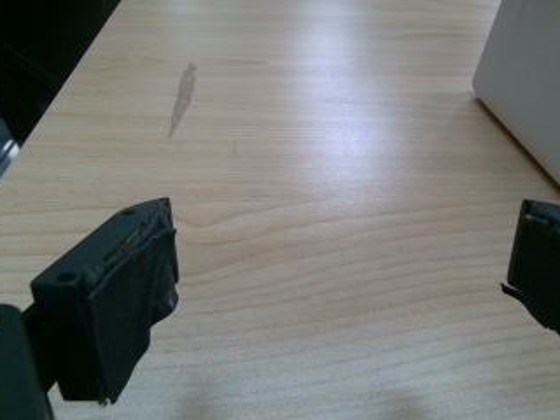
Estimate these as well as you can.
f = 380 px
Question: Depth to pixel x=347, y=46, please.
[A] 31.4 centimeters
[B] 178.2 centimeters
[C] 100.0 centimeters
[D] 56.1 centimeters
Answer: A

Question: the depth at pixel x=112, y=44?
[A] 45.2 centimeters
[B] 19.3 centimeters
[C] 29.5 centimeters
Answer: C

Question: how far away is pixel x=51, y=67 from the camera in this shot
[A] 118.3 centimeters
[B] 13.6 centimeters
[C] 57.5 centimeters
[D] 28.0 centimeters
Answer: A

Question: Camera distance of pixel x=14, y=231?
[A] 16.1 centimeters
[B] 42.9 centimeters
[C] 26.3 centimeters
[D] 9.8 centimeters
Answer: A

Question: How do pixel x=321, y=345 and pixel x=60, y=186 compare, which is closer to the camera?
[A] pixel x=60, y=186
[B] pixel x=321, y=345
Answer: B

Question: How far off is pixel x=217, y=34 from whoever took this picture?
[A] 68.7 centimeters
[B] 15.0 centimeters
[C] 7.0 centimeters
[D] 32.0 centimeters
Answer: D

